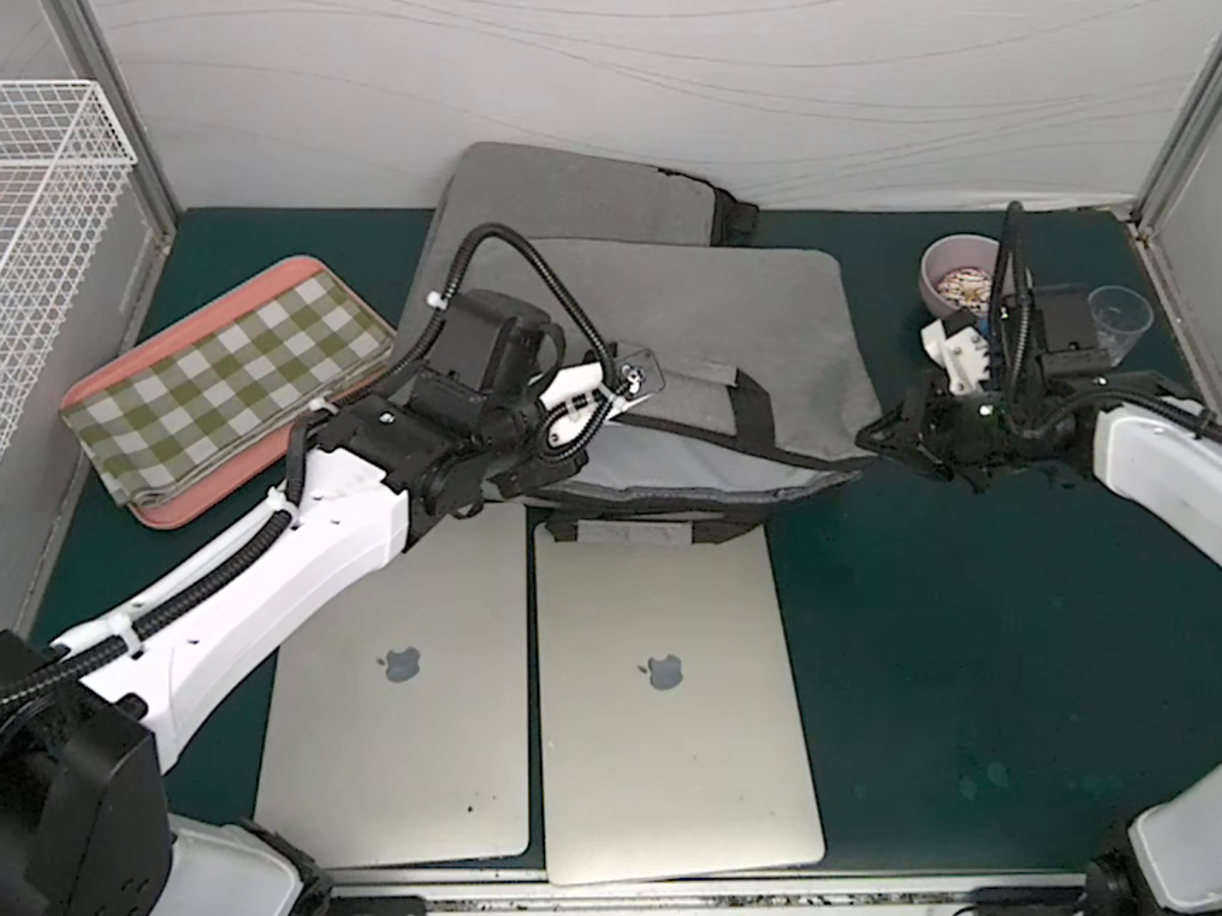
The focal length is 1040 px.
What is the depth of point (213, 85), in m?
1.12
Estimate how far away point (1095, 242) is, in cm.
124.9
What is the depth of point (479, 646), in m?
0.89
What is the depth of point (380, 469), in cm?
57.0
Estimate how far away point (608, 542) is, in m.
0.92
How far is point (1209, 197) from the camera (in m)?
1.20
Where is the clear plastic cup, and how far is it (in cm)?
(1115, 313), 109.7 cm
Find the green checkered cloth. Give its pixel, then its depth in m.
(160, 426), 1.041 m
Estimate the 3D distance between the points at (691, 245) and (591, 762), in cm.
53.7
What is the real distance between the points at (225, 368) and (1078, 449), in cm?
82.3
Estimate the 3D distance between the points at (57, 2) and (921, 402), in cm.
88.9
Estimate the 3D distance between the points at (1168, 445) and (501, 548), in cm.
57.0
